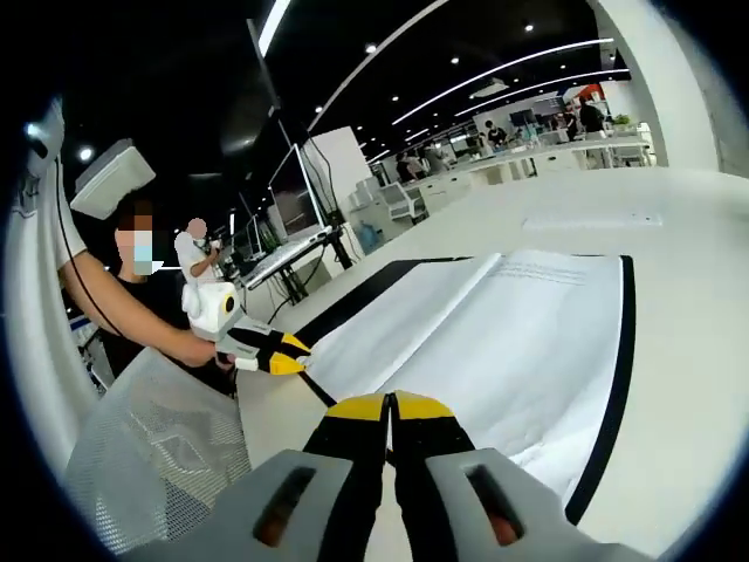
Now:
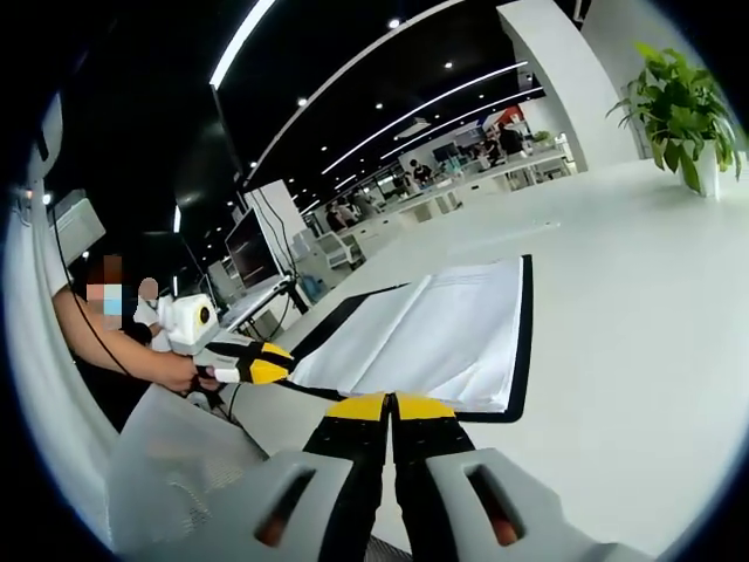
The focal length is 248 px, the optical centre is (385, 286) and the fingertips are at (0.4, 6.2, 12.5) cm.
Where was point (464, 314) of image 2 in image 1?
[546, 321]
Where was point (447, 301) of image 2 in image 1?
[522, 297]
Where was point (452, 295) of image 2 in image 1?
[529, 291]
